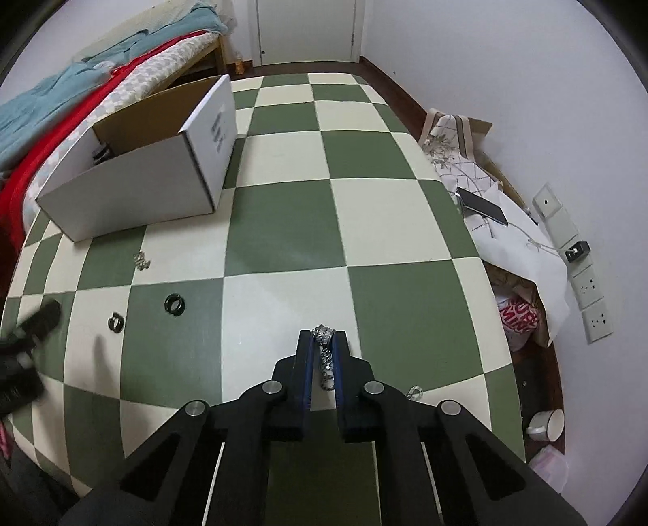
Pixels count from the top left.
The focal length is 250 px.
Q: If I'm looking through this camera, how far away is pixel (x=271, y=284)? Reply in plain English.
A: Pixel (x=271, y=284) is at a depth of 0.146 m.
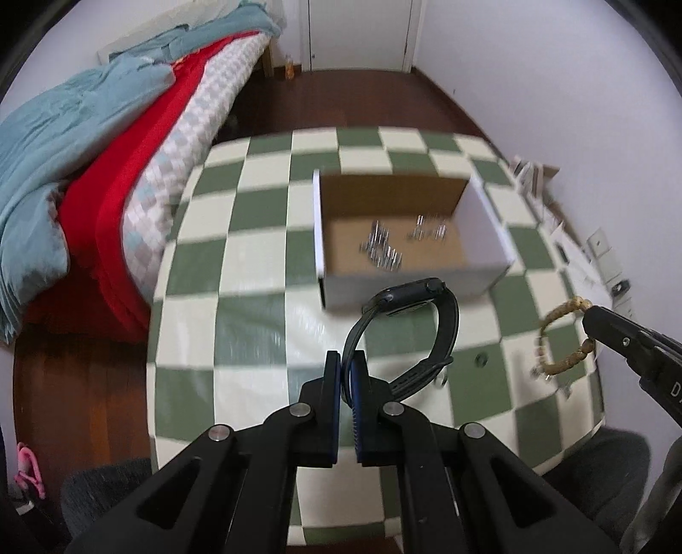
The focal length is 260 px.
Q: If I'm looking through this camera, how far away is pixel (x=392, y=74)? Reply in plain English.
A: Pixel (x=392, y=74) is at a depth of 1.629 m.
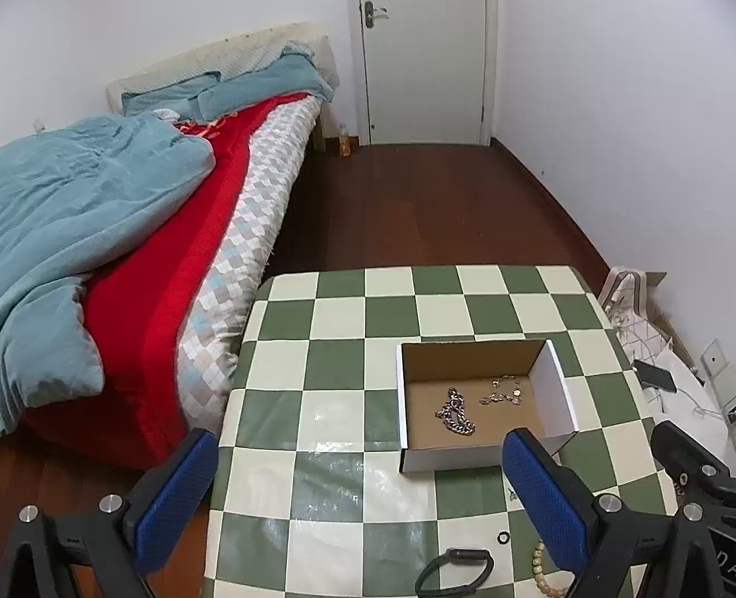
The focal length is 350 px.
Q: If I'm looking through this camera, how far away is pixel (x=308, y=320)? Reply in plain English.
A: Pixel (x=308, y=320) is at a depth of 0.495 m.
